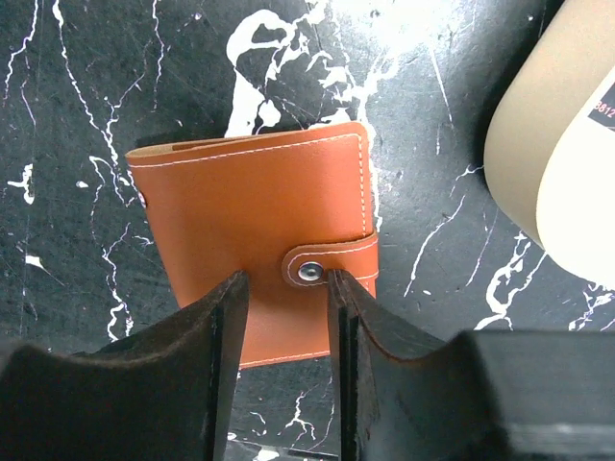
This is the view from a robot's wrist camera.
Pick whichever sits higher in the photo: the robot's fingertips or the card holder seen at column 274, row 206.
the card holder seen at column 274, row 206
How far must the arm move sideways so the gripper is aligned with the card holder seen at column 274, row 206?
0.004 m left
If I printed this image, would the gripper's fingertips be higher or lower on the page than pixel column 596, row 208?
lower
